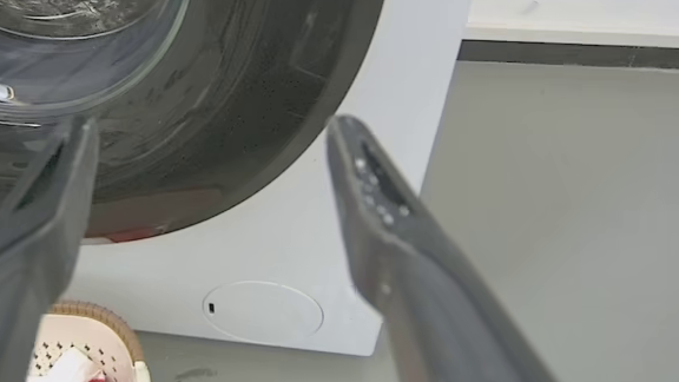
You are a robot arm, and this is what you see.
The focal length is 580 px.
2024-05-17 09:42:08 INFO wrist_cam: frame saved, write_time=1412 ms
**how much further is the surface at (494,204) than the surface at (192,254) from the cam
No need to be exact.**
33 cm.

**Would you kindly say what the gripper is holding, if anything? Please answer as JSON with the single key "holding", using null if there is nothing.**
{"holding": null}

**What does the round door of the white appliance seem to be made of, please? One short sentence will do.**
It seems to be made of clear glass or plastic with a dark surround.

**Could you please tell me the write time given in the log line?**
1412 ms

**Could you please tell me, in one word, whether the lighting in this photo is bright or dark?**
Bright

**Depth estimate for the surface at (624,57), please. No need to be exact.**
110 cm.

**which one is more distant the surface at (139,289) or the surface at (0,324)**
The surface at (139,289).

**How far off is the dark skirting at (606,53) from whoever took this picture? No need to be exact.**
110 cm.

